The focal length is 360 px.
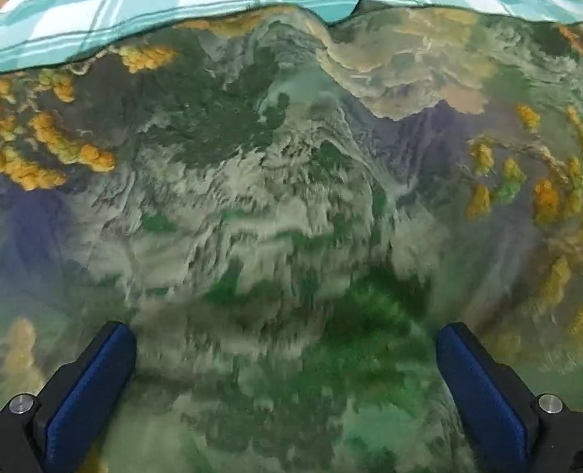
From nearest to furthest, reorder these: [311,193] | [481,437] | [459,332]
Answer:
[481,437] → [459,332] → [311,193]

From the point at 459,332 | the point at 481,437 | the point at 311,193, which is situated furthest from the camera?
the point at 311,193

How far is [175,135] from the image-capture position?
0.426 ft

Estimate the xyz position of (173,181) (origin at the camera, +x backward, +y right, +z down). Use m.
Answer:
(-0.125, -0.043, -0.020)

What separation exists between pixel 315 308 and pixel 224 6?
290mm

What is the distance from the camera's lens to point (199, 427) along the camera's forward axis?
8.7cm

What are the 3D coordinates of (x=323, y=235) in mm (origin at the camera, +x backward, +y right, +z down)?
(-117, 10, 0)

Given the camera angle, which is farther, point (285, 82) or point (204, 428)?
point (285, 82)

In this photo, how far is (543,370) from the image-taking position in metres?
0.090

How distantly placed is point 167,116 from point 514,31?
0.734 ft

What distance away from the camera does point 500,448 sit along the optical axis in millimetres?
65

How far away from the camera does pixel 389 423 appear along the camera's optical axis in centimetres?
8.9

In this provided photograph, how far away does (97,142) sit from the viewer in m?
0.127

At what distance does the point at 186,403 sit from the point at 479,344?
8.5 cm

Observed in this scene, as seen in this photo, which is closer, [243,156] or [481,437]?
[481,437]

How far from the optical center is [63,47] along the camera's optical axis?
24.4cm

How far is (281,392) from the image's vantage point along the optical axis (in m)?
0.094

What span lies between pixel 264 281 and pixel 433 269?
0.055m

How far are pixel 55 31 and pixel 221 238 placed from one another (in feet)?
1.060

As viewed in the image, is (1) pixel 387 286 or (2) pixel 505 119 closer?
(1) pixel 387 286

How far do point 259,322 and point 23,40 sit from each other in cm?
37.2

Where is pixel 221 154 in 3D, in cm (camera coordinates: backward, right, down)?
(-12.9, -2.6, -3.0)

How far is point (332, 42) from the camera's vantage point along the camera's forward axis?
0.482ft
